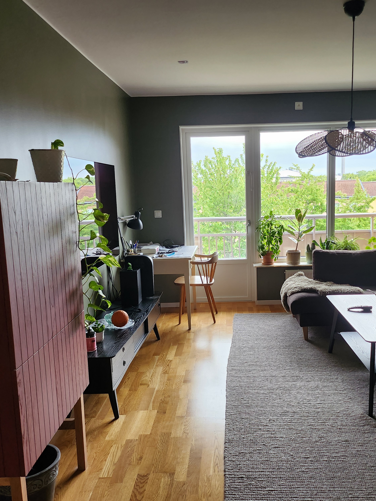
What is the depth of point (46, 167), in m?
2.094
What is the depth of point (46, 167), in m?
2.094
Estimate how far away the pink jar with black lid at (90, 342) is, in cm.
297.1
